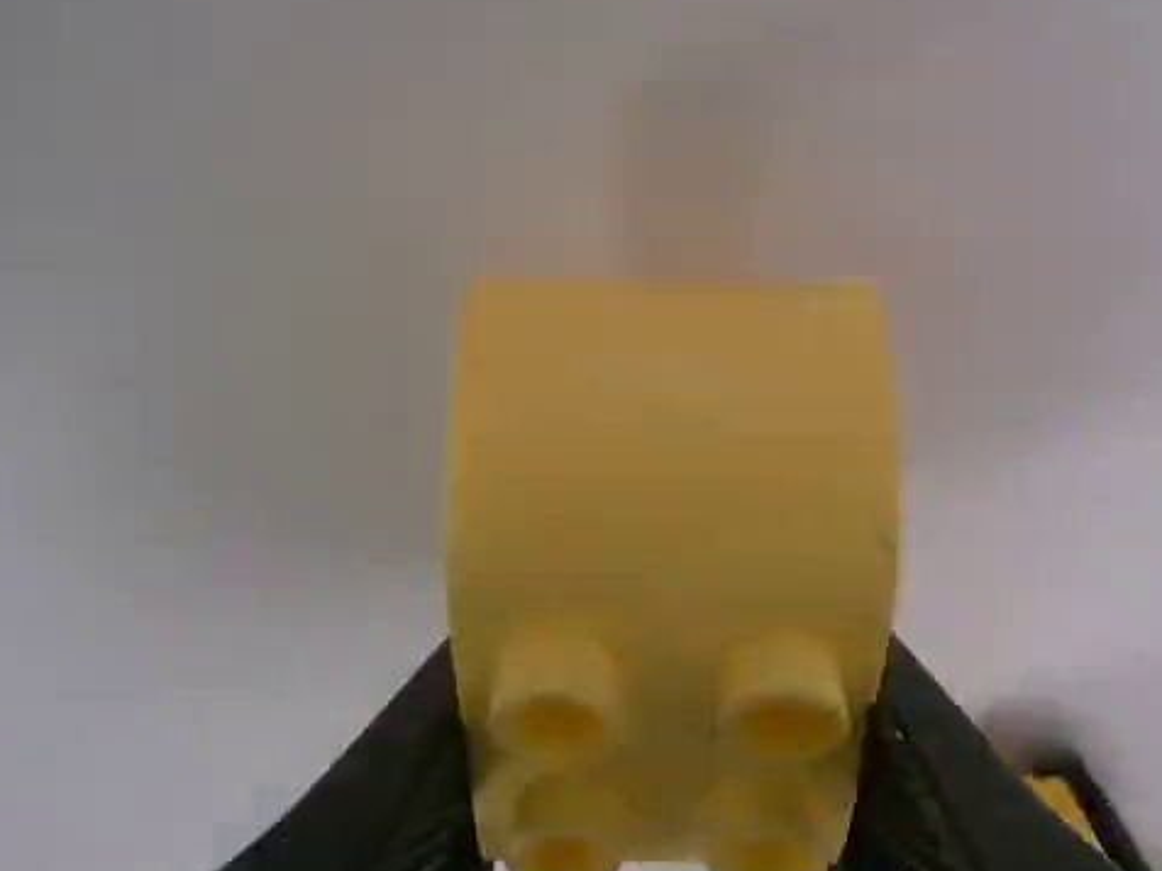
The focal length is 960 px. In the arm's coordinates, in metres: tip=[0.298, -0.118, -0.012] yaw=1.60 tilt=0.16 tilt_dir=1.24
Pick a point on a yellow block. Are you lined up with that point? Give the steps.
Yellow block: pixel (672, 484)
Spot straight below the gripper: (667, 669)
Error right in the picture ≈ -0.002 m
Error up in the picture ≈ 0.035 m
Picture right, in the arm's axes = (cos(yaw), sin(yaw)) = (cos(1.60), sin(1.60)) = (-0.029, 1.000)
Picture up, in the arm's axes = (-sin(yaw), cos(yaw)) = (-1.000, -0.029)
Move = error right × picture right + error up × picture up = -0.002 × (-0.029, 1.000) + 0.035 × (-1.000, -0.029) = (-0.035, -0.003) m
New position = tip + move = (0.298, -0.118) + (-0.035, -0.003) = (0.263, -0.121) m
Distance to move = √((-0.035)² + (-0.003)²) = 0.035 m
Lined up (within 0.02 m)? 0.035 ≥ 0.02, so no
